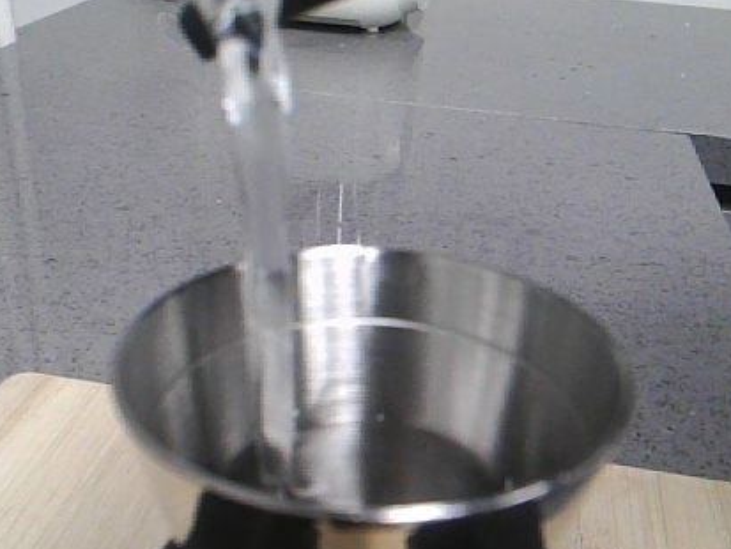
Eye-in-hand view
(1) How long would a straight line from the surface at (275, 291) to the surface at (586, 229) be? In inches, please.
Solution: 18.3 inches
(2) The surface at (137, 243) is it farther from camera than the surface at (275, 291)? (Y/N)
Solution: Y
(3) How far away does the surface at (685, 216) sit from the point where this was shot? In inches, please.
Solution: 22.3 inches
